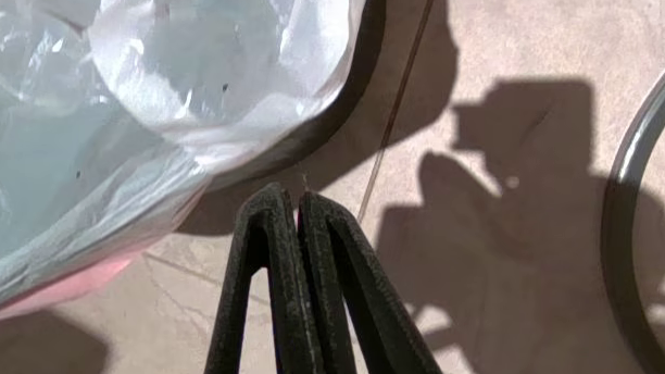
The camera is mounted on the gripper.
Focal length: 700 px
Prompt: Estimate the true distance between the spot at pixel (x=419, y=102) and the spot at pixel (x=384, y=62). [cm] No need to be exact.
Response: It's about 3 centimeters.

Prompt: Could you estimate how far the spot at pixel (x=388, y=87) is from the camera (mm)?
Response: 406 millimeters, roughly.

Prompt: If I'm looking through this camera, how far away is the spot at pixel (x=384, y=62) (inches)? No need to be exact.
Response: Somewhere near 16 inches.

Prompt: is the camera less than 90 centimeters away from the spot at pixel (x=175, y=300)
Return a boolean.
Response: True

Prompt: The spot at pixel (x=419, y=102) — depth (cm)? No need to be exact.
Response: Estimated at 40 centimeters.

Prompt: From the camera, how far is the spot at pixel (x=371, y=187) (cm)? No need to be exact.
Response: Maybe 41 centimeters.

